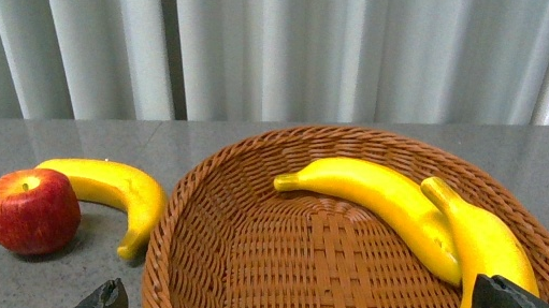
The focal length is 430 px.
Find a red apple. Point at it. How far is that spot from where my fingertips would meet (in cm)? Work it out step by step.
Where the fingertips would meet: at (285, 288), depth ≈ 10.0 cm
Red apple: at (32, 205), depth ≈ 33.2 cm
Ahead = object depth - fingertip depth = 33.2 - 10.0 = 23.2 cm
Right of the fingertips ≈ -17.9 cm
Down from the fingertips ≈ -1.2 cm
Straight-line distance = sqrt(ahead^2 + right^2 + down^2) = sqrt(23.2^2 + (-17.9)^2 + (-1.2)^2) = 29.3 cm
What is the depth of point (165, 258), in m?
0.257
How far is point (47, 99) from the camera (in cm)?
65.7
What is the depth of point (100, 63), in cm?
63.2
